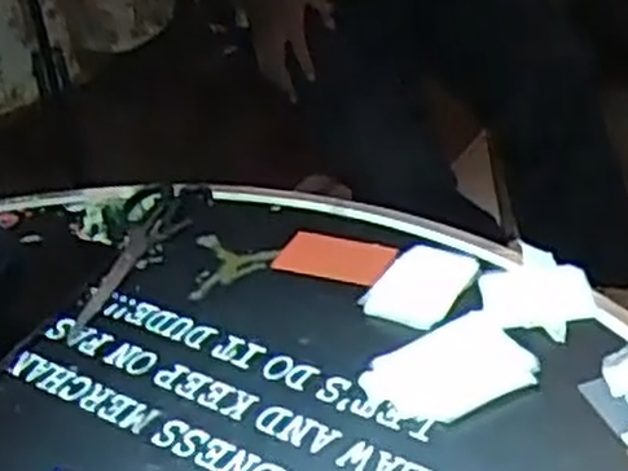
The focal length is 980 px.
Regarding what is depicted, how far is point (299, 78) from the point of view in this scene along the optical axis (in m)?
1.272

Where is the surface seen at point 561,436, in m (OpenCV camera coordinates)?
(0.146, 0.119, 0.572)

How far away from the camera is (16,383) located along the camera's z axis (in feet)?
2.202

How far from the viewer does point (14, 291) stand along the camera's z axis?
0.758 metres

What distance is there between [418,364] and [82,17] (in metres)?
0.822

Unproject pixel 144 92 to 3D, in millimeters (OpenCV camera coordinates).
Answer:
(-273, -230, 1586)

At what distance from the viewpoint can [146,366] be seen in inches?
26.33

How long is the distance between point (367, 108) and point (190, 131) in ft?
1.419

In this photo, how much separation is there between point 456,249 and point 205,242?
204 millimetres

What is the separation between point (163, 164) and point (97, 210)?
2.763ft

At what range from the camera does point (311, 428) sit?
0.595 meters

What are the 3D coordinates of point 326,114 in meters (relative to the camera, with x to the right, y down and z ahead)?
(0.018, -0.162, 1.314)

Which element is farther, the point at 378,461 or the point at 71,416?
the point at 71,416

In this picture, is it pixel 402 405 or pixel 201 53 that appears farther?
pixel 201 53

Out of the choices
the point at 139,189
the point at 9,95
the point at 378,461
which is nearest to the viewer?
the point at 378,461

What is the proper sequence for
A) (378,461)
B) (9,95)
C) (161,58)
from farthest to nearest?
(161,58) → (9,95) → (378,461)

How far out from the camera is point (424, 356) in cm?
64.0

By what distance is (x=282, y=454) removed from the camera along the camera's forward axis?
58.3 centimetres

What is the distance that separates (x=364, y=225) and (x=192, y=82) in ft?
2.861

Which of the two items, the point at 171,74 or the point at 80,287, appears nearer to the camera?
the point at 80,287

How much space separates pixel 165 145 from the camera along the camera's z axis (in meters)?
1.698

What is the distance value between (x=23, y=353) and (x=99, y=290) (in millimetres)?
82

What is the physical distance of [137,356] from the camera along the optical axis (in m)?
0.679
